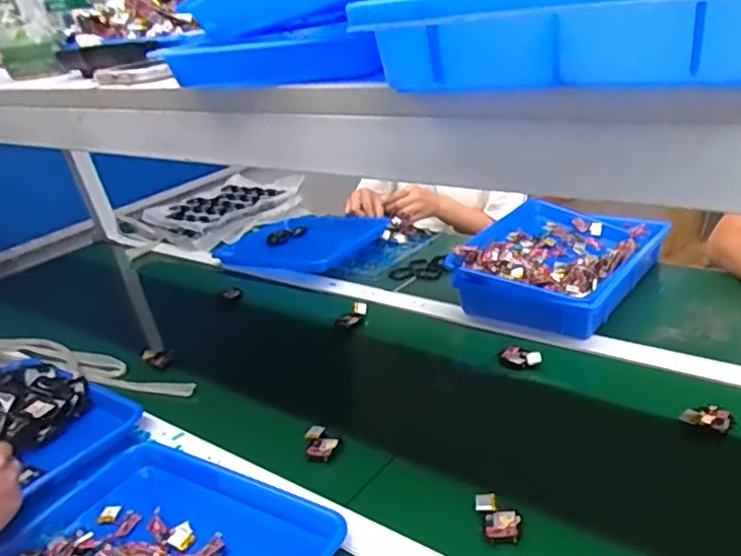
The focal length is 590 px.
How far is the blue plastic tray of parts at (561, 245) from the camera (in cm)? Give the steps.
Opposite edges: (457, 251), (638, 284)
Actual span ≈ 31.4 cm
Span in the image = √((638 − 457)² + (284 − 251)²) = 184 px
Distance from the camera = focal length × actual span ÷ span in the image = 590 × 31.4 ÷ 184 = 100.7 cm
